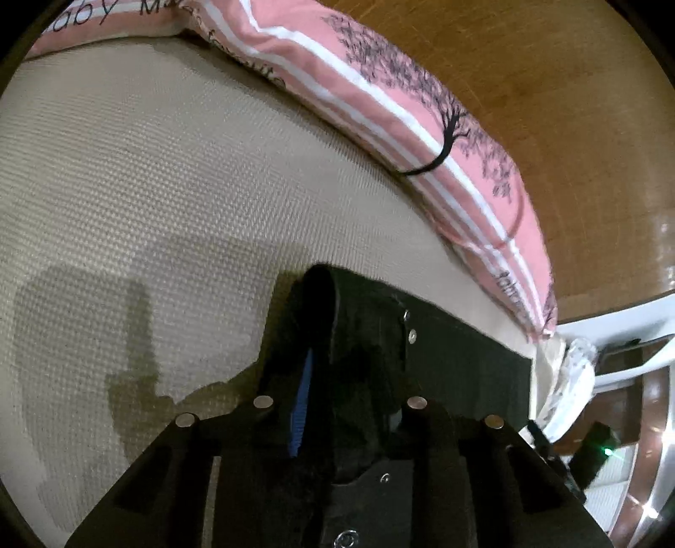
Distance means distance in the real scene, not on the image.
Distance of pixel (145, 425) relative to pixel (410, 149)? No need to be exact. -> 26 centimeters
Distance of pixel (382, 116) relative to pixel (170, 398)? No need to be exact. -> 23 centimeters
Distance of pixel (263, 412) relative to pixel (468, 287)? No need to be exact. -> 32 centimeters
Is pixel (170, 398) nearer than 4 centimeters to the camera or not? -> no
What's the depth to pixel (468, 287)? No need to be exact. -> 33 centimeters
